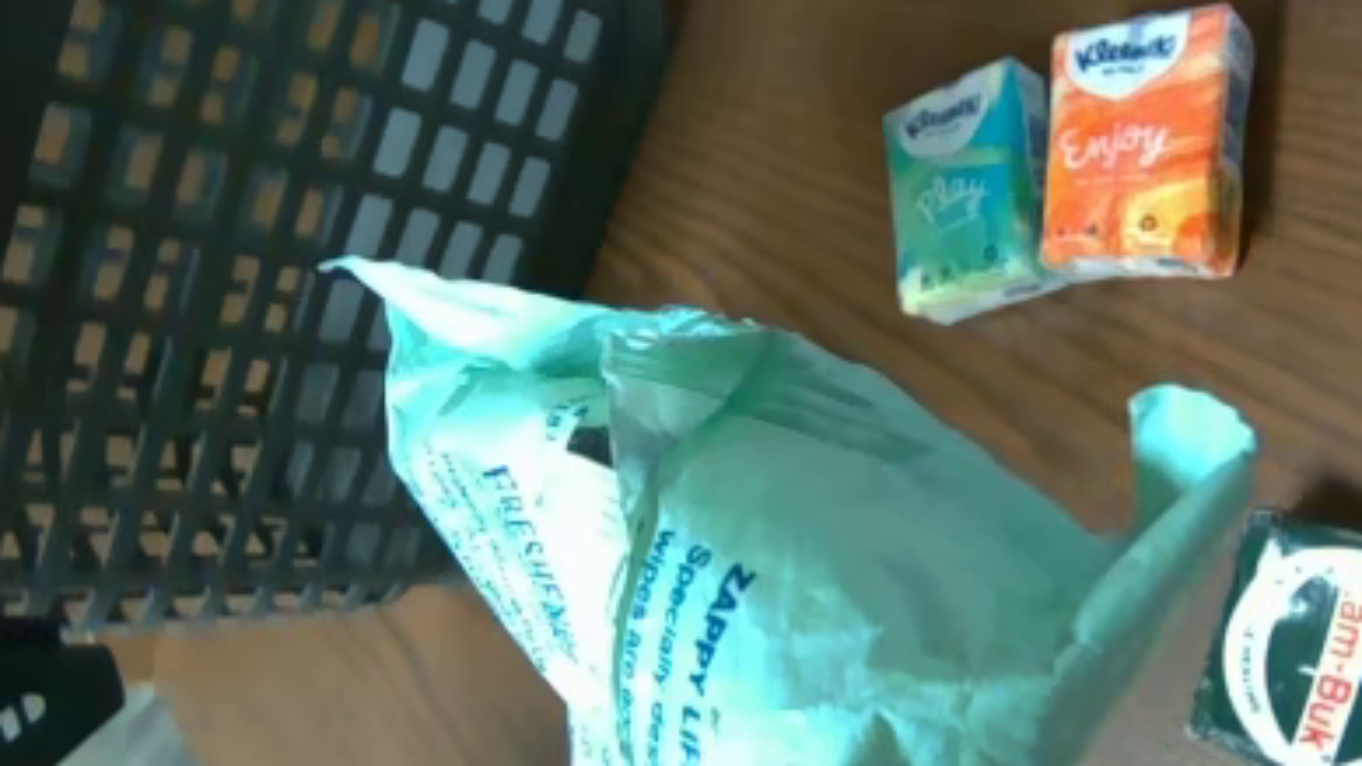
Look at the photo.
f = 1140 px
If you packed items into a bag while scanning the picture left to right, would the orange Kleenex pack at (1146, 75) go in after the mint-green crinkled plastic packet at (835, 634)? yes
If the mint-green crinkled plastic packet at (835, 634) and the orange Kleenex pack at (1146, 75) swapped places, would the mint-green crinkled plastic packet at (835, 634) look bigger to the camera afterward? no
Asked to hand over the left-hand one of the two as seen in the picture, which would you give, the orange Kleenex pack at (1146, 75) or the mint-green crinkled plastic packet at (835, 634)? the mint-green crinkled plastic packet
